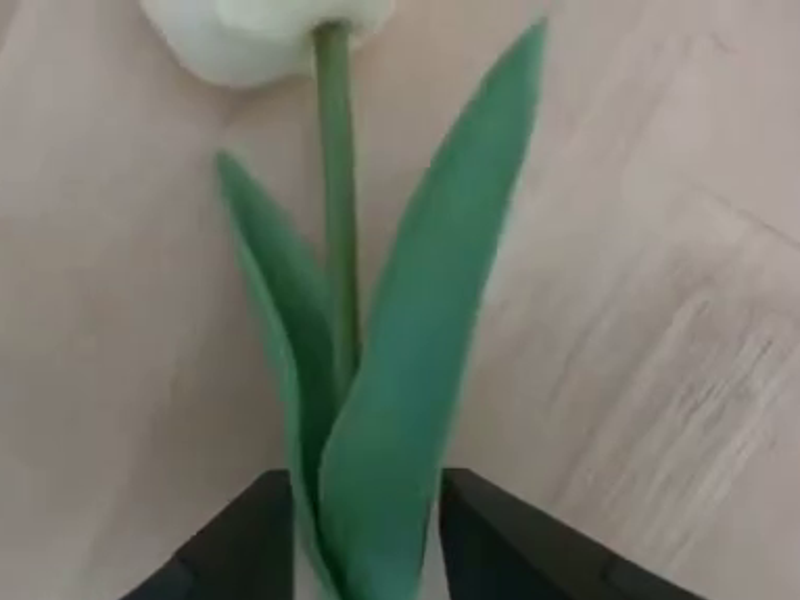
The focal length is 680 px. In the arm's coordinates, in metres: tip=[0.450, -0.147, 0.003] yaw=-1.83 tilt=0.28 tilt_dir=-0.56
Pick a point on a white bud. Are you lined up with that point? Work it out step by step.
White bud: pixel (239, 40)
Spot straight below the gripper: (366, 496)
Offset right in the image ≈ -0.021 m
Offset up in the image ≈ 0.064 m
Image right, in the arm's axes = (cos(yaw), sin(yaw)) = (cos(-1.83), sin(-1.83)) = (-0.256, -0.967)
Image up, in the arm's axes = (-sin(yaw), cos(yaw)) = (0.967, -0.256)
Move = offset right * image right + offset up * image up = -0.021 * (-0.256, -0.967) + 0.064 * (0.967, -0.256) = (0.067, 0.004) m
New position = tip + move = (0.450, -0.147) + (0.067, 0.004) = (0.517, -0.143) m
Distance to move = sqrt(0.067^2 + 0.004^2) = 0.067 m
Lined up (within 0.02 m)? 0.067 >= 0.02, so no
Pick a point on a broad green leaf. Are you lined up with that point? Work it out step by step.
Broad green leaf: pixel (383, 460)
Spot straight below the gripper: (366, 496)
Offset right in the image ≈ -0.002 m
Offset up in the image ≈ 0.010 m
Image right, in the arm's axes = (cos(yaw), sin(yaw)) = (cos(-1.83), sin(-1.83)) = (-0.256, -0.967)
Image up, in the arm's axes = (-sin(yaw), cos(yaw)) = (0.967, -0.256)
Move = offset right * image right + offset up * image up = -0.002 * (-0.256, -0.967) + 0.010 * (0.967, -0.256) = (0.010, -0.001) m
New position = tip + move = (0.450, -0.147) + (0.010, -0.001) = (0.460, -0.148) m
Distance to move = sqrt(0.010^2 + (-0.001)^2) = 0.010 m
Lined up (within 0.02 m)? 0.010 < 0.02, so yes
